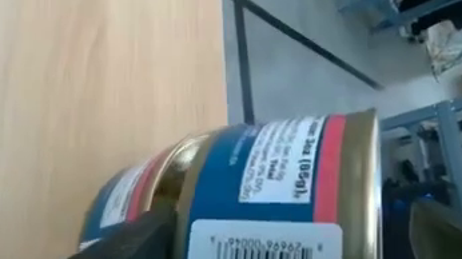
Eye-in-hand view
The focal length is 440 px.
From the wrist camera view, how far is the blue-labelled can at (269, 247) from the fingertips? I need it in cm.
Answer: That's about 1.8 centimetres.
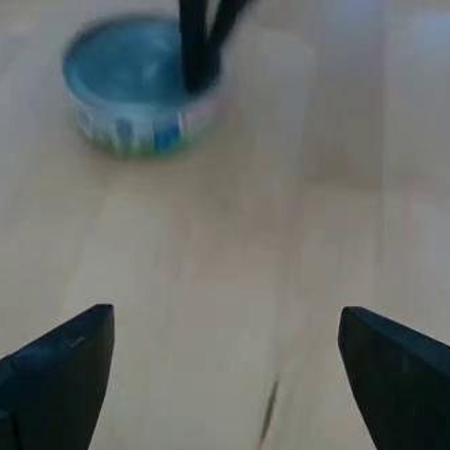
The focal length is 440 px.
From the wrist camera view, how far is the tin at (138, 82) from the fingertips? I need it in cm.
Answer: That's about 17.6 centimetres.
